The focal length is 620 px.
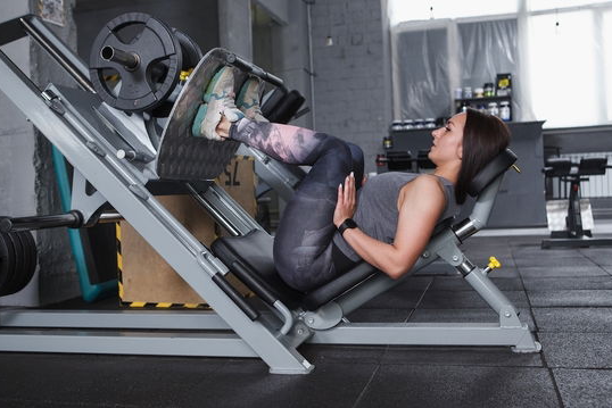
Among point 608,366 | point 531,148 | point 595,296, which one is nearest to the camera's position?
point 608,366

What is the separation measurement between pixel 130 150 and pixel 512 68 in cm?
737

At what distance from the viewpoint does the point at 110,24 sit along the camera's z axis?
6.91 feet

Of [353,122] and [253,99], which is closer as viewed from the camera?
[253,99]

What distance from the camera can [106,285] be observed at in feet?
11.0

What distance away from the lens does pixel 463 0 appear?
8770 millimetres

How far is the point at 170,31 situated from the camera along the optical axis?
2.10 metres

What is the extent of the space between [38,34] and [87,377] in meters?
1.39

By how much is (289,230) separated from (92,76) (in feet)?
2.93

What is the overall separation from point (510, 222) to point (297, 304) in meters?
5.66

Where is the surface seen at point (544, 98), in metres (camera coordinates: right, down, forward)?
(3.26, -1.45, 8.50)

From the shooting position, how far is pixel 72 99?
230 cm

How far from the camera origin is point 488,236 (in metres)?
6.61

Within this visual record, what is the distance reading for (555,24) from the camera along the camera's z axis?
8468mm

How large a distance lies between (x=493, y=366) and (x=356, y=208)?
2.11 ft

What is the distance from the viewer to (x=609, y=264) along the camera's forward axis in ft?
13.5

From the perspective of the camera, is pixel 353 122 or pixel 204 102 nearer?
pixel 204 102

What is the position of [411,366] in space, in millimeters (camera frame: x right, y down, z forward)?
(331, 511, 1974)

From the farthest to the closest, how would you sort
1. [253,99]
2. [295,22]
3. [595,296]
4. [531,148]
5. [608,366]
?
[295,22] → [531,148] → [595,296] → [253,99] → [608,366]

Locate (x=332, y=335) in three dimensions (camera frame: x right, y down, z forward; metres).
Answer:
(0.09, 0.46, 2.19)

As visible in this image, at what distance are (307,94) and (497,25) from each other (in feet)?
9.15

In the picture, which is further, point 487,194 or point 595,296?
point 595,296

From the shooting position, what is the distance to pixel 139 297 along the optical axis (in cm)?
314
